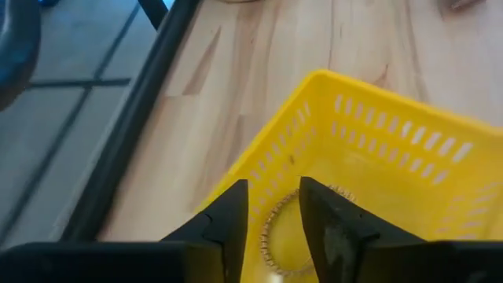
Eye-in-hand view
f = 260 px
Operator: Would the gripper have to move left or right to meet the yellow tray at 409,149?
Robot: right
